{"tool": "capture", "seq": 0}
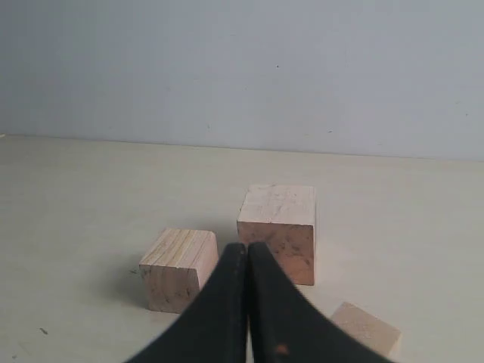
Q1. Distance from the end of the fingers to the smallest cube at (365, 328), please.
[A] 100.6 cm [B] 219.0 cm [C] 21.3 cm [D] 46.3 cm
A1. [C] 21.3 cm

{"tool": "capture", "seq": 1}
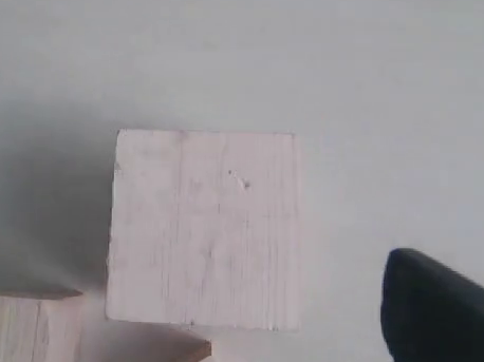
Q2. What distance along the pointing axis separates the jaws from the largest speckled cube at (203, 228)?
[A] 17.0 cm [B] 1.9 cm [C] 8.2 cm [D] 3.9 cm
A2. [C] 8.2 cm

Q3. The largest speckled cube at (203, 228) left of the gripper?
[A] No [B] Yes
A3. [A] No

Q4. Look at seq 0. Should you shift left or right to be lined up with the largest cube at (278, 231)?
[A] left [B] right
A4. [B] right

